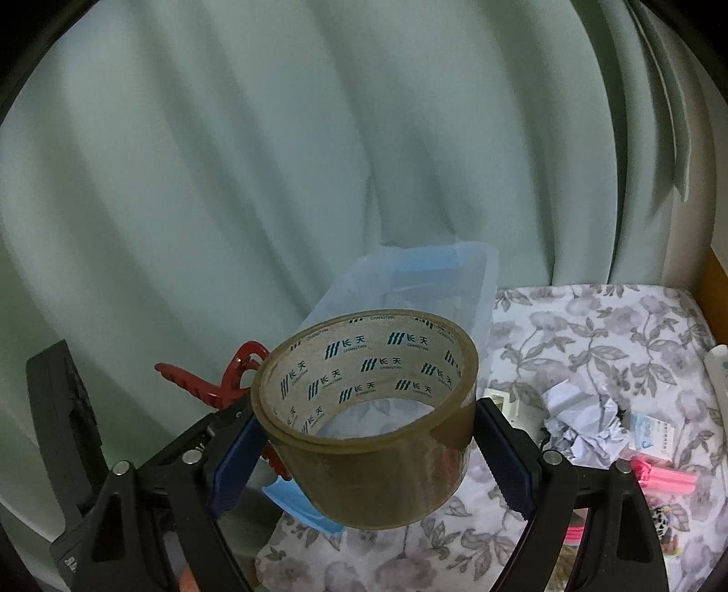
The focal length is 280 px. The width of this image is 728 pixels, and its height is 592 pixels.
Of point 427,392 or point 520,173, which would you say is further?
point 520,173

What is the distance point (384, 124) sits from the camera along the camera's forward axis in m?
0.295

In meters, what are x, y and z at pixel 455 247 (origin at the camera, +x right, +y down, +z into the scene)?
(0.106, -0.089, 0.319)

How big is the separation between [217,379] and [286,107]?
15.63 inches

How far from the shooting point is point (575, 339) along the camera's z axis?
0.316 meters

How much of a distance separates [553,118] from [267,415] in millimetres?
381

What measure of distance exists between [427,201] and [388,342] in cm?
30.7

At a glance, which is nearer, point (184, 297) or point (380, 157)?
point (184, 297)

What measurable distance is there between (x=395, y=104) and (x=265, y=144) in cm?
18.4

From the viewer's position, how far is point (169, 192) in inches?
10.34

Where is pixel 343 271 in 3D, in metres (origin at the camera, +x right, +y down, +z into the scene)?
(-0.040, -0.082, 0.453)

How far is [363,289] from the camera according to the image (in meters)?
0.399

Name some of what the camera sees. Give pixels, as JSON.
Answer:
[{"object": "tape roll", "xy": [369, 410]}, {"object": "clear storage box", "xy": [423, 292]}]

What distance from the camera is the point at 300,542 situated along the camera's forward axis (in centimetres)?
25.8

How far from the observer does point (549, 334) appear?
0.345m

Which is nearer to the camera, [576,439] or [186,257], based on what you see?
[576,439]

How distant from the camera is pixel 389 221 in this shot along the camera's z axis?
1.407ft

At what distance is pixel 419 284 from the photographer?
0.383 meters
